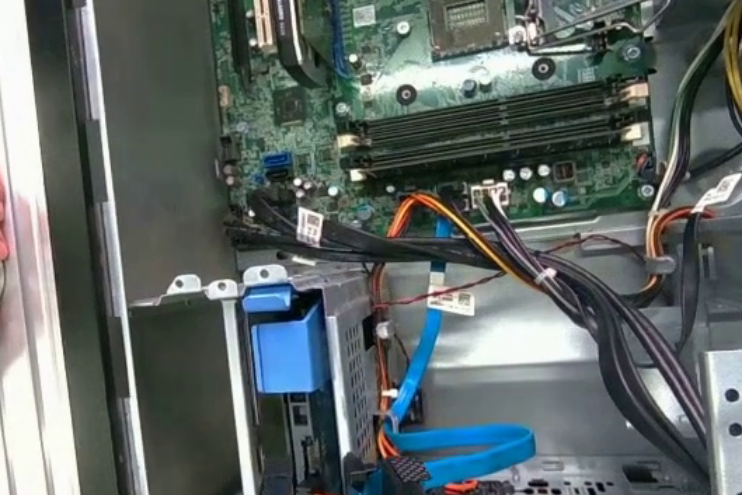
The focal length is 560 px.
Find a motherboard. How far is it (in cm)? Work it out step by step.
Location: (470, 60)
Opposite edges: (218, 78), (647, 78)
Span in the image = 647 - 218 = 429 px
Physical span ≈ 24.7 cm
Depth = focal length · physical span / span in the image = 560 · 24.7 / 429 = 32.2 cm
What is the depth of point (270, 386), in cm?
20.8
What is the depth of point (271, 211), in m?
0.290
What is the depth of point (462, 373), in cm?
34.0
